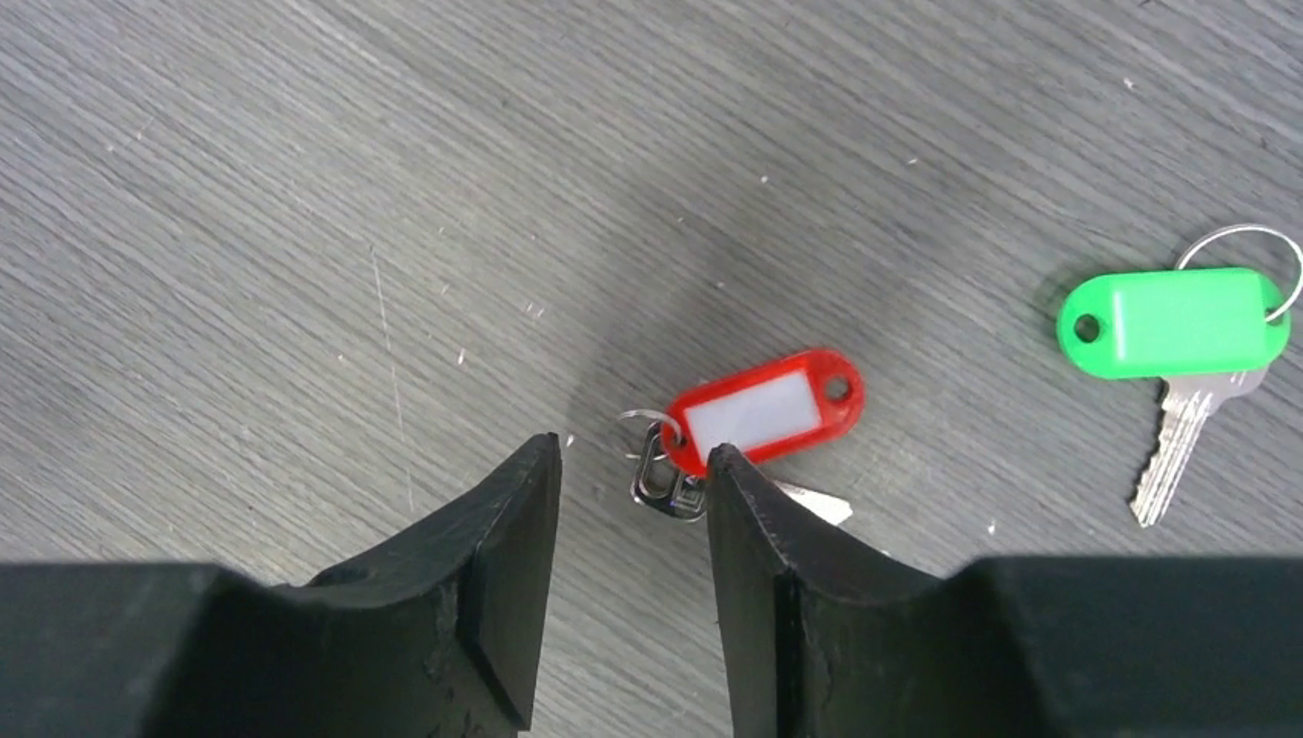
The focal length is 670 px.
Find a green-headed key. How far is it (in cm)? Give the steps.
Location: (1151, 323)
Edge pixels: (1170, 270), (1176, 376)
Apparent size = √((1176 − 1170)² + (376 − 270)²) = 106 px
Actual size ≈ 2.2 cm
Distance = focal length × actual size / apparent size = 670 × 2.2 / 106 = 13.9 cm
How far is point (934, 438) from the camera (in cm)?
15.7
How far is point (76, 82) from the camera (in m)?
0.169
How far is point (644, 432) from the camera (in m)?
0.165
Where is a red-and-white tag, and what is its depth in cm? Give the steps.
Location: (784, 406)
Edge pixels: (663, 447), (862, 380)
Apparent size = √((862 − 663)² + (447 − 380)²) = 210 px
Actual size ≈ 5.0 cm
Distance = focal length × actual size / apparent size = 670 × 5.0 / 210 = 16.0 cm
